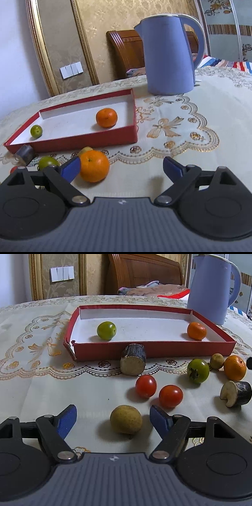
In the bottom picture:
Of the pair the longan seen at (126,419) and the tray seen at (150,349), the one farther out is the tray.
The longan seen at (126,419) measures 30 millimetres across.
